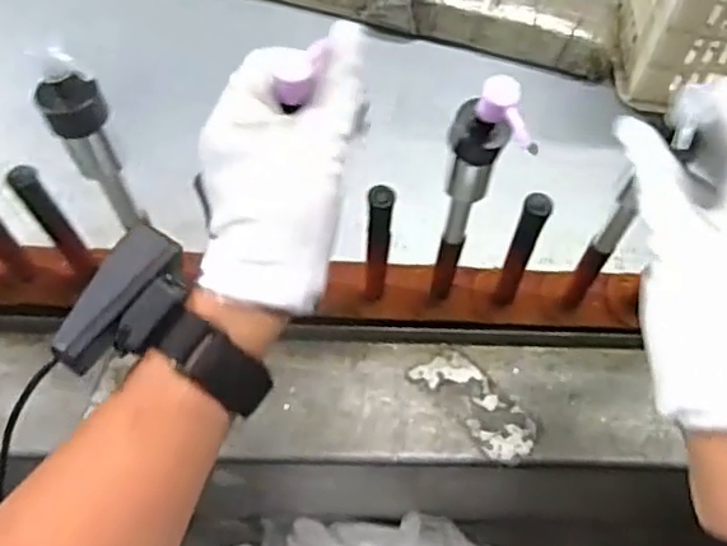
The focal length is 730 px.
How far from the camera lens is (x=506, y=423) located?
0.540 meters

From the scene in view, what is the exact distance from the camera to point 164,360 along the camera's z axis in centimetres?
34.6

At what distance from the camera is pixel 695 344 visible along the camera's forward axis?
1.079ft

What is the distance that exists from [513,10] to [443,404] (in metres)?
0.365

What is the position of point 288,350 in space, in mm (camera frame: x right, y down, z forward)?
(-53, 55, 567)

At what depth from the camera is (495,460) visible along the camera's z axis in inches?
20.92

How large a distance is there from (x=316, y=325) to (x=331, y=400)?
0.054 m

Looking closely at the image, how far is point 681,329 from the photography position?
331mm

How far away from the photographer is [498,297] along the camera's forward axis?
1.793 ft

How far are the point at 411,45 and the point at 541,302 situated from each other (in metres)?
0.297

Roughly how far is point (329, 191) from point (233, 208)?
0.045 metres

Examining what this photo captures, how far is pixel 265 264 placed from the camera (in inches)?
13.71

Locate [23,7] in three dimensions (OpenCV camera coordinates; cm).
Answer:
(-33.5, -26.6, 73.2)

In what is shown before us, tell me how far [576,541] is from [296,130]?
492 mm

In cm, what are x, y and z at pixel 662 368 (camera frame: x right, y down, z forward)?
(14.0, 4.4, 34.0)

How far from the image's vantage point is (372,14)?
683 mm

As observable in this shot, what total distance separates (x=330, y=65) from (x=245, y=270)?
106mm

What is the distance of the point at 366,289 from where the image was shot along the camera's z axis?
0.551m
